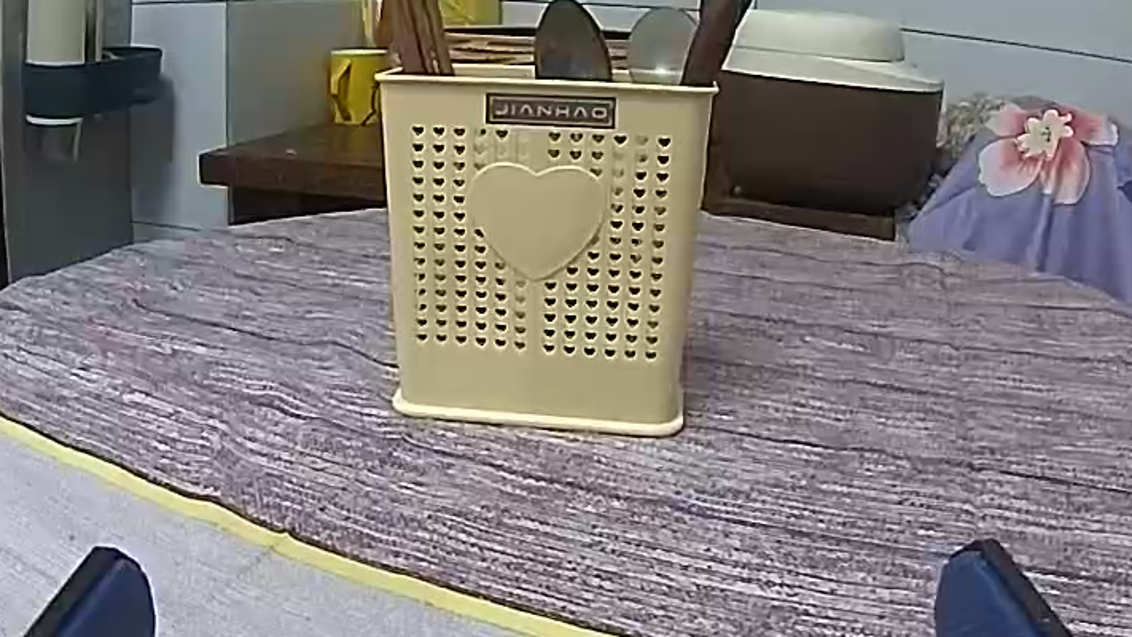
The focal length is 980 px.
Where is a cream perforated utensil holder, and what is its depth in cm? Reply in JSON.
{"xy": [545, 204], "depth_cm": 40.6}
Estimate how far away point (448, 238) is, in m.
0.418
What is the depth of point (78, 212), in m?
1.138
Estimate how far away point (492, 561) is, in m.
0.331
